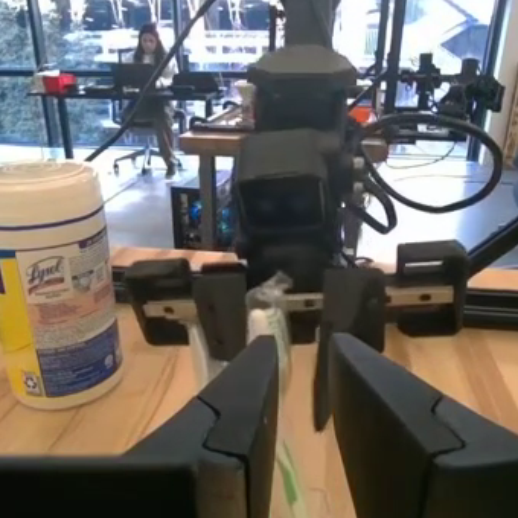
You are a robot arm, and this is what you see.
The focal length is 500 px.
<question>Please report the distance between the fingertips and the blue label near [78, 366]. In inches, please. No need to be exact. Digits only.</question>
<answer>15</answer>
